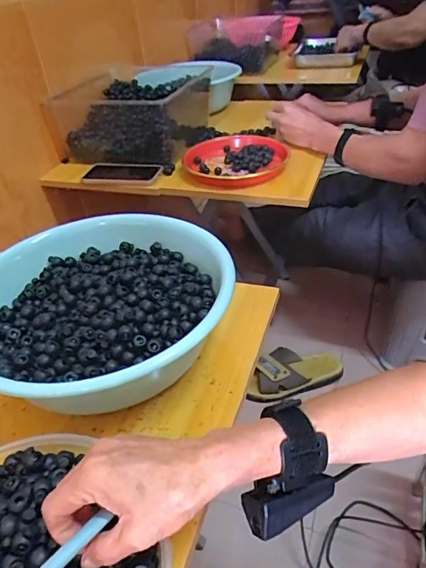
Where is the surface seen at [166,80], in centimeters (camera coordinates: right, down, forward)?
(-12.2, -53.3, 115.5)

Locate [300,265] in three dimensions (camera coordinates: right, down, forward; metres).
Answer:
(0.258, -0.053, 1.291)

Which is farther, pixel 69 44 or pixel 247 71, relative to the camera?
pixel 247 71

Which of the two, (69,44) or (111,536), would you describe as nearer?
(111,536)

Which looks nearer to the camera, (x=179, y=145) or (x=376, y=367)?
(x=179, y=145)

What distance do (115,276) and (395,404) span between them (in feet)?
1.081

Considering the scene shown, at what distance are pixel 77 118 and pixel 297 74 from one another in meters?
0.706

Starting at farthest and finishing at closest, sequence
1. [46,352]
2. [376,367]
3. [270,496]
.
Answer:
1. [376,367]
2. [46,352]
3. [270,496]

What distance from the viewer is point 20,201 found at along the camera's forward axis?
3.008ft

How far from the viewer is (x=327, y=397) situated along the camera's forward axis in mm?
334

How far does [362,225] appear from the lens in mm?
1030

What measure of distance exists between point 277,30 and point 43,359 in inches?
51.14

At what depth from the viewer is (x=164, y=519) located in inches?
10.69

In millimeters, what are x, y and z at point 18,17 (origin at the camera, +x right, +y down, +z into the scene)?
(-346, -474, 790)

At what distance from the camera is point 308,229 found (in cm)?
118.0

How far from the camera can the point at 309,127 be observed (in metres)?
0.897

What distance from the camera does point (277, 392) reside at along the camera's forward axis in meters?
1.025

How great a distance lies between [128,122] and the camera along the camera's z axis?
1028mm

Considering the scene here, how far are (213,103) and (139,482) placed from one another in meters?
1.035

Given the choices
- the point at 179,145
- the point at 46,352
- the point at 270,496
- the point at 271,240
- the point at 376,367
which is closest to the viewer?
the point at 270,496

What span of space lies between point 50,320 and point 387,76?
1.410 metres

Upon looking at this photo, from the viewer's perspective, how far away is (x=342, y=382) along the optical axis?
107.7 cm

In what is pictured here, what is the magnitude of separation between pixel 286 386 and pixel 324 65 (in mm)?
994
